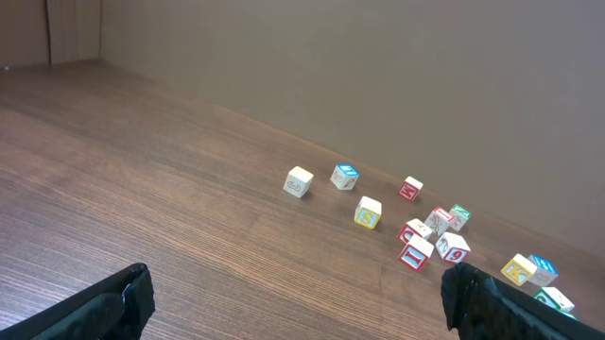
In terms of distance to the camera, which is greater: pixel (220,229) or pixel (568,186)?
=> pixel (568,186)
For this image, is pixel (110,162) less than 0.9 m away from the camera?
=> yes
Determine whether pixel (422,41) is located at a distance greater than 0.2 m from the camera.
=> yes
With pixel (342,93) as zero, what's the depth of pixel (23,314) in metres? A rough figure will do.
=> -0.36 m
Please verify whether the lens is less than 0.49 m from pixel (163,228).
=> yes
